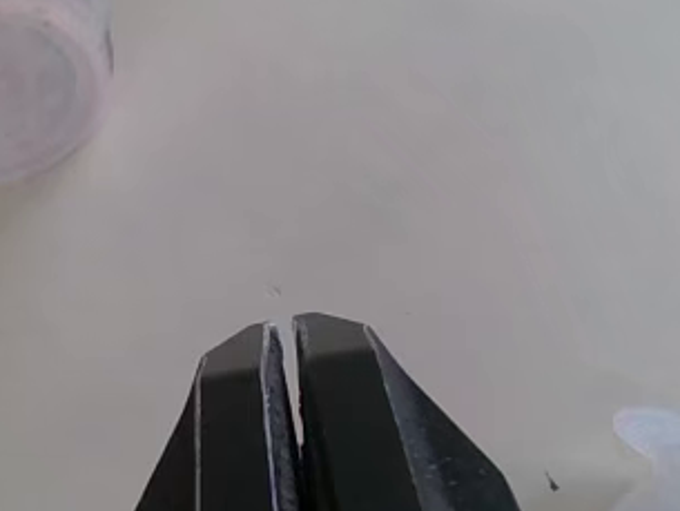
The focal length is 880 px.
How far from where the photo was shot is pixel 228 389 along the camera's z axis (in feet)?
0.25

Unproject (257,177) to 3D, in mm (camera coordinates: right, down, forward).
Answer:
(-22, -20, 228)

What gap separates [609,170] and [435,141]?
0.05 metres

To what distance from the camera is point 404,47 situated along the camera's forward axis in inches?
9.86

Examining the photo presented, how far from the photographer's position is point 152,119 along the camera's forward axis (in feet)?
0.76

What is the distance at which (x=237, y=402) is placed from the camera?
7.6 centimetres

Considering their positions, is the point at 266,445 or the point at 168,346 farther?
the point at 168,346

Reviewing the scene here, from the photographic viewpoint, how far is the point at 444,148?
0.24m

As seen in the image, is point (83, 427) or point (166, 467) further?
point (83, 427)

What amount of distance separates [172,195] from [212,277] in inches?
0.99

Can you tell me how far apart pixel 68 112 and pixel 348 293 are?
0.09 m

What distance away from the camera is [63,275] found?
0.21 m

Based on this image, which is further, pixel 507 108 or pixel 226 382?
pixel 507 108

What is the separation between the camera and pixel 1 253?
21.0 centimetres

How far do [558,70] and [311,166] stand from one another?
0.08 meters

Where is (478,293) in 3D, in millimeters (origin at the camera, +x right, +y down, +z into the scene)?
(33, 10, 222)

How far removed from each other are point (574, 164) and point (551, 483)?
0.09m

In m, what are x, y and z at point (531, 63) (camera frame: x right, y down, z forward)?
(0.052, -0.052, 0.255)

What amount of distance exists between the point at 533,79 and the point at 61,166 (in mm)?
130

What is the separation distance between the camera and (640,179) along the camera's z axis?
0.24 m

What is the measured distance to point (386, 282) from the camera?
0.22 m
